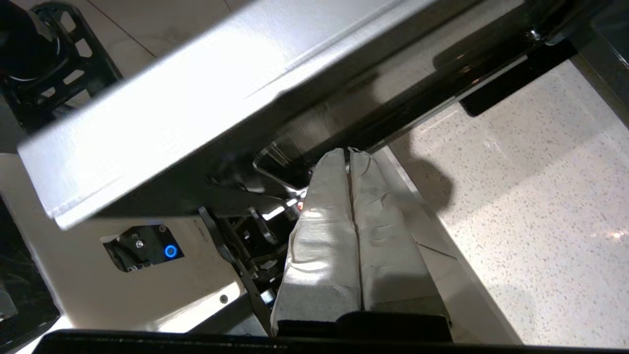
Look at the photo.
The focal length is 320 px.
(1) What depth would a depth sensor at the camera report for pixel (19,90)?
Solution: 0.370m
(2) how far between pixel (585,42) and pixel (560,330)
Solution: 0.293m
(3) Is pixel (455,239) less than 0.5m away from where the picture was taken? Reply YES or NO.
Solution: YES
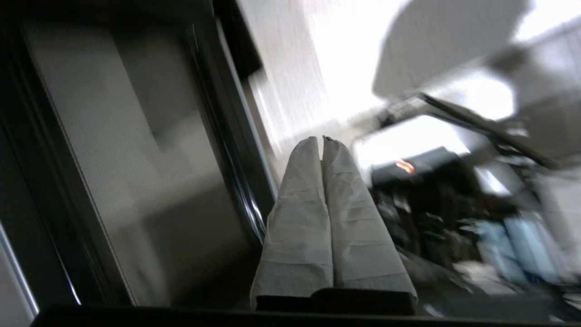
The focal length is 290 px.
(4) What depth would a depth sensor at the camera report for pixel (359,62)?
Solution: 0.303m
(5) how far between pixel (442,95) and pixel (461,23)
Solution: 0.061m
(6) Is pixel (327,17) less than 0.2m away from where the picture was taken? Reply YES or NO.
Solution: NO
